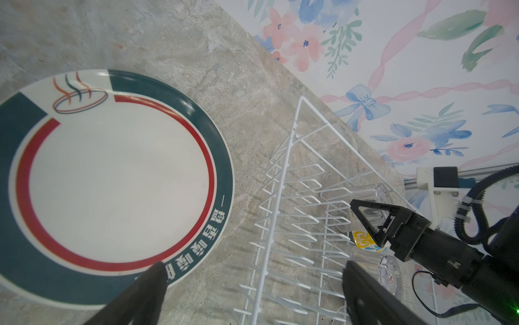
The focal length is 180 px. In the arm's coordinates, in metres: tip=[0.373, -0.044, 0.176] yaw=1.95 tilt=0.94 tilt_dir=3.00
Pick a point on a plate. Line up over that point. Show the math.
Plate: at (117, 178)
Going straight down, the gripper lands at: (187, 251)
Error right in the image ≈ -0.072 m
Error up in the image ≈ 0.067 m
Image right, in the arm's axes = (cos(yaw), sin(yaw)) = (cos(1.95), sin(1.95)) = (-0.370, 0.929)
Image up, in the arm's axes = (-sin(yaw), cos(yaw)) = (-0.929, -0.370)
Move = error right × image right + error up × image up = -0.072 × (-0.370, 0.929) + 0.067 × (-0.929, -0.370) = (-0.036, -0.092) m
New position = tip + move = (0.373, -0.044) + (-0.036, -0.092) = (0.337, -0.136) m
Distance to move = √((-0.036)² + (-0.092)²) = 0.099 m
Lined up before moving (within 0.02 m)? 0.099 ≥ 0.02, so no
